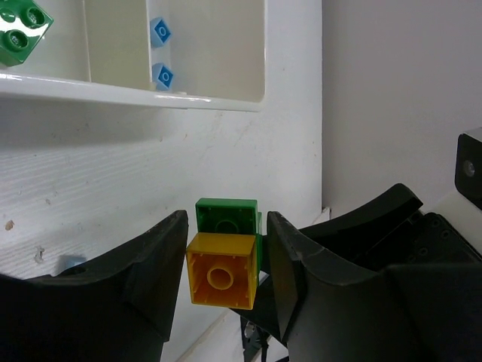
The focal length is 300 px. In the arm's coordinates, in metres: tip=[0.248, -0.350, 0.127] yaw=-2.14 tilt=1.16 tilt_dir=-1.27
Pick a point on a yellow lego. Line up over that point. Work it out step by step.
Yellow lego: pixel (221, 259)
Going straight down, the gripper lands at: (224, 216)
Offset right in the image ≈ -0.011 m
Offset up in the image ≈ -0.019 m
Image right, in the arm's axes = (cos(yaw), sin(yaw)) = (cos(-2.14), sin(-2.14)) = (-0.539, -0.842)
Image up, in the arm's axes = (-sin(yaw), cos(yaw)) = (0.842, -0.539)
Move = offset right × image right + offset up × image up = -0.011 × (-0.539, -0.842) + (-0.019) × (0.842, -0.539) = (-0.010, 0.020) m
New position = tip + move = (0.248, -0.350) + (-0.010, 0.020) = (0.238, -0.330) m
Distance to move = √((-0.010)² + 0.020²) = 0.022 m
Already lined up (within 0.02 m)? 0.022 ≥ 0.02, so no
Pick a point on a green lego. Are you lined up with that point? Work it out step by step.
Green lego: pixel (24, 22)
Going straight down, the gripper lands at: (224, 216)
Offset right in the image ≈ -0.050 m
Offset up in the image ≈ 0.100 m
Image right, in the arm's axes = (cos(yaw), sin(yaw)) = (cos(-2.14), sin(-2.14)) = (-0.539, -0.842)
Image up, in the arm's axes = (-sin(yaw), cos(yaw)) = (0.842, -0.539)
Move = offset right × image right + offset up × image up = -0.050 × (-0.539, -0.842) + 0.100 × (0.842, -0.539) = (0.111, -0.012) m
New position = tip + move = (0.248, -0.350) + (0.111, -0.012) = (0.359, -0.362) m
Distance to move = √(0.111² + (-0.012)²) = 0.112 m
Lined up (within 0.02 m)? 0.112 ≥ 0.02, so no
